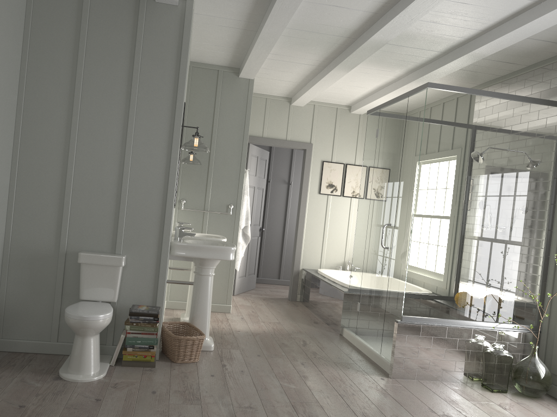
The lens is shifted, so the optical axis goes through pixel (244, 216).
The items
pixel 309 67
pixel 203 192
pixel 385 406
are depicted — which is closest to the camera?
pixel 385 406

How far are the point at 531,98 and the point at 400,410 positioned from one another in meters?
2.69

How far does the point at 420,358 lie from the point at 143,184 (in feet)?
8.41

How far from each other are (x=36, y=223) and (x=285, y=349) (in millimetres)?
2345

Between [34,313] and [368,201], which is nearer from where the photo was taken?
[34,313]

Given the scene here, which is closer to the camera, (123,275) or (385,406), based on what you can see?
(385,406)

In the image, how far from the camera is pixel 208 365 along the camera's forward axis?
3.67 metres

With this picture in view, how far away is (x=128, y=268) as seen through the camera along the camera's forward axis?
3615 mm

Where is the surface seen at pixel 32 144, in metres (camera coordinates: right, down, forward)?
(-1.54, -0.52, 3.49)

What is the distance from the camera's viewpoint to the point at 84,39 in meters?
3.51

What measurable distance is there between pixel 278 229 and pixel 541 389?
4.77 m

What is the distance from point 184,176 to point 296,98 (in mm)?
1955

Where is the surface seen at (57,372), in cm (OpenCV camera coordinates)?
(-125, 105, 321)

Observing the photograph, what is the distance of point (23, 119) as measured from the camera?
3.48 m

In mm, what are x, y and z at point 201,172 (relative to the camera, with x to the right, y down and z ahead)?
(-488, -493, 5421)

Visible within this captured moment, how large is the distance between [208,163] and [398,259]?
2.42m

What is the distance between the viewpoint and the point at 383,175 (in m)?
4.46

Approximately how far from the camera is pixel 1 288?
11.5 ft

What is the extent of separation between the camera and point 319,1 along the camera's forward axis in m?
3.51

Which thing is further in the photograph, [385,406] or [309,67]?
[309,67]

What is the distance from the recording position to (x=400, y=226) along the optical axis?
13.2ft

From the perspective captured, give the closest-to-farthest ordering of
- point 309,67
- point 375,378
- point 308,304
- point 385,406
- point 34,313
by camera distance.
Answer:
point 385,406, point 34,313, point 375,378, point 309,67, point 308,304

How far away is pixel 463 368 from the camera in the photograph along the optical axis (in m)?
3.87
